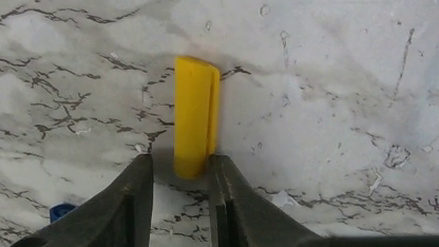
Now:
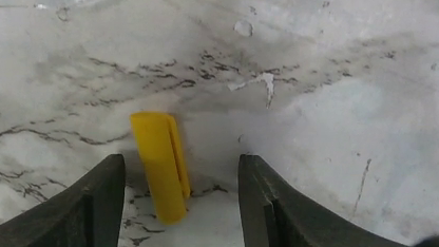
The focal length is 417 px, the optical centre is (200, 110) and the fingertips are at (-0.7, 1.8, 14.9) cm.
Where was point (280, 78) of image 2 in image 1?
out of view
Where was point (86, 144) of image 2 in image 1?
[94, 22]
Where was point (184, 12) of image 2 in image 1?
out of view
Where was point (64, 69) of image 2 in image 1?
out of view
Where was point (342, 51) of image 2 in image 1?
out of view
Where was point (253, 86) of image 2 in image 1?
out of view
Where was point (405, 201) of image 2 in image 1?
out of view
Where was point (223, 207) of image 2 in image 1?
[245, 91]
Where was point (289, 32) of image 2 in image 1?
out of view
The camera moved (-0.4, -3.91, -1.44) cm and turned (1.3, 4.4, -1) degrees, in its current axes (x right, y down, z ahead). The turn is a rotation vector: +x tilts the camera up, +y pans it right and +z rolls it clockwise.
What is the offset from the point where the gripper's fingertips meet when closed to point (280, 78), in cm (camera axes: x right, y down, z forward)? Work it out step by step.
Match in image 1: out of view, so can't triangulate
Estimated depth: about 14.1 cm
Right of the camera = (x - centre x) * depth / focal length = (280 - 200) * 14.1 / 417 = 2.7 cm
Down from the camera = (y - centre y) * depth / focal length = (78 - 110) * 14.1 / 417 = -1.1 cm
Offset = (right, down, depth) - fingertips = (2.7, -1.1, 14.1) - (-0.7, 1.8, 14.9) = (3.4, -2.9, -0.8) cm
Would closing now pinch that exact spot? no
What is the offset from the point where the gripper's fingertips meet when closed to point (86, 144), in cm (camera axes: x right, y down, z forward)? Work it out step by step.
Match in image 1: (94, 22)
Lens distortion: small
With the camera's turn undone = (94, 22) rotated by (-1.3, -4.4, 1) degrees = (61, 28)
Disparity in y = 28 - 144 = -116 px
Pixels from centre = 28 - 110 = -82 px
Depth = (focal length * move down - pixels from centre * move ahead) / disparity = (417 * (-3.91) - (-82) * (-1.44)) / (-116) = (-1630.47 - 118.08) / (-116) = -1748.55 / (-116) = 15.1 cm
Right of the camera = (x - centre x) * depth / focal length = (86 - 200) * 15.1 / 417 = -4.1 cm
Down from the camera = (y - centre y) * depth / focal length = (144 - 110) * 15.1 / 417 = 1.2 cm
Offset = (right, down, depth) - fingertips = (-4.1, 1.2, 15.1) - (-0.7, 1.8, 14.9) = (-3.4, -0.6, 0.2) cm
Would closing now pinch that exact spot? maybe
